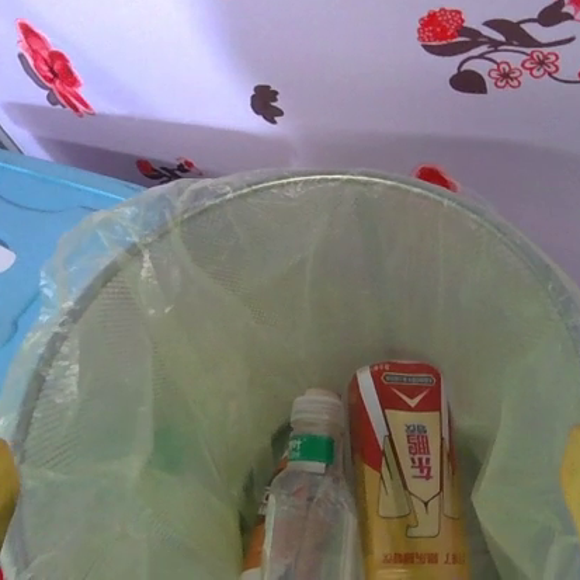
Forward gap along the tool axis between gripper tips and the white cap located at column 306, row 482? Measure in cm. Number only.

22.0

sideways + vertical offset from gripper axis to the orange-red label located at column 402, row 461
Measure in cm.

right: 8.1 / down: 21.0

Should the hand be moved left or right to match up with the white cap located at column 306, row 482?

right

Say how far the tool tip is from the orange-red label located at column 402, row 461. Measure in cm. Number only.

30.0

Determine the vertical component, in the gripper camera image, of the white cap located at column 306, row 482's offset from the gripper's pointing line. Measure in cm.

down: 25.3

